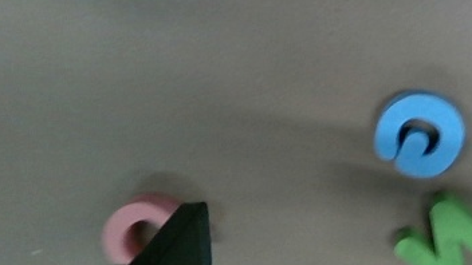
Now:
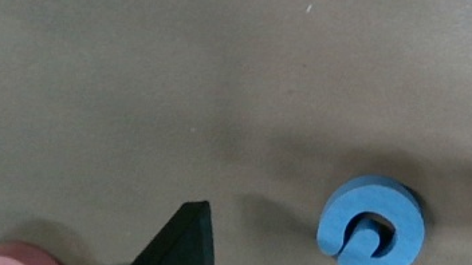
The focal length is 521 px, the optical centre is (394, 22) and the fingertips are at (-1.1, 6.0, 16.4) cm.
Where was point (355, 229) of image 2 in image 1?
[406, 135]
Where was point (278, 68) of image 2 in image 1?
[316, 16]
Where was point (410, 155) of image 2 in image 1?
[440, 67]
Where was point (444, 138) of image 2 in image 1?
[466, 48]
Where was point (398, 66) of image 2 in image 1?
out of view
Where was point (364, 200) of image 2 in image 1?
[407, 109]
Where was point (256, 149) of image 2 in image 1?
[311, 86]
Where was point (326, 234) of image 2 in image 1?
[381, 144]
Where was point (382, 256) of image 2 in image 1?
[433, 152]
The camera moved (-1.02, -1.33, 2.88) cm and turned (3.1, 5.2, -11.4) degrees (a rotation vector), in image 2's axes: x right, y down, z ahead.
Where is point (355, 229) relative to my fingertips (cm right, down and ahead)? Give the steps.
Match in image 1: (406, 135)
Lens distortion: small
Corrected for the turn = (406, 135) rotated by (-3.1, -5.2, 11.4) degrees = (333, 161)
Disparity in y = 161 - 229 = -68 px
Pixels from centre = 161 - 22 = 139 px
Depth = (focal length × move down - pixels from centre × move ahead) / disparity = (521 × (-1.33) - 139 × 2.88) / (-68) = (-692.93 - 400.32) / (-68) = -1093.25 / (-68) = 16.1 cm
Right of the camera = (x - centre x) × depth / focal length = (355 - 394) × 16.1 / 521 = -1.2 cm
Down from the camera = (y - centre y) × depth / focal length = (229 - 22) × 16.1 / 521 = 6.4 cm
From the fingertips = (right, down, depth) - fingertips = (-1.2, 6.4, 16.1) - (-1.1, 6.0, 16.4) = (-0.1, 0.4, -0.3) cm
Between the fingers? yes
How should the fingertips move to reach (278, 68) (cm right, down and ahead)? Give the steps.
Match in image 1: (316, 16)
Lens distortion: small
Corrected for the turn = (316, 16) rotated by (-3.1, -5.2, 11.4) degrees = (267, 24)
Disparity in y = 24 - 68 = -44 px
Pixels from centre = 24 - 22 = 2 px
Depth = (focal length × move down - pixels from centre × move ahead) / disparity = (521 × (-1.33) - 2 × 2.88) / (-44) = (-692.93 - 5.76) / (-44) = -698.69 / (-44) = 15.9 cm
Right of the camera = (x - centre x) × depth / focal length = (278 - 394) × 15.9 / 521 = -3.5 cm
Down from the camera = (y - centre y) × depth / focal length = (68 - 22) × 15.9 / 521 = 1.4 cm
From the fingertips = (right, down, depth) - fingertips = (-3.5, 1.4, 15.9) - (-1.1, 6.0, 16.4) = (-2.4, -4.6, -0.5) cm
Between the fingers? no
